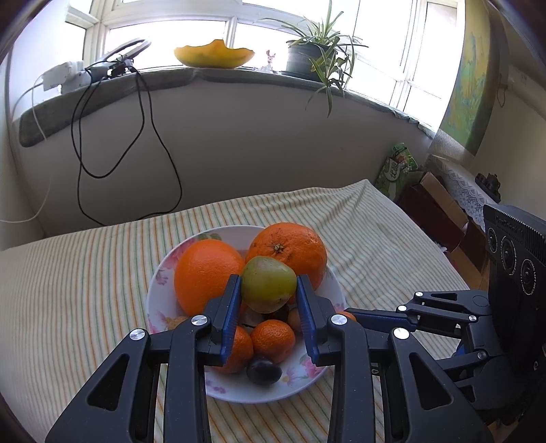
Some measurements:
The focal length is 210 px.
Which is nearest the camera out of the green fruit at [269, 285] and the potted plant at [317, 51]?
The green fruit.
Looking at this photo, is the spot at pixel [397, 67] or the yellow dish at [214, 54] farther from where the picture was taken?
The spot at pixel [397, 67].
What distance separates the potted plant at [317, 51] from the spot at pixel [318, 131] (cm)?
22.6 cm.
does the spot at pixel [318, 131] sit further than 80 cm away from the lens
No.
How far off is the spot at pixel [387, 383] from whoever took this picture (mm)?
50 mm.
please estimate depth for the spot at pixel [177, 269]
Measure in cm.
15.4 cm.
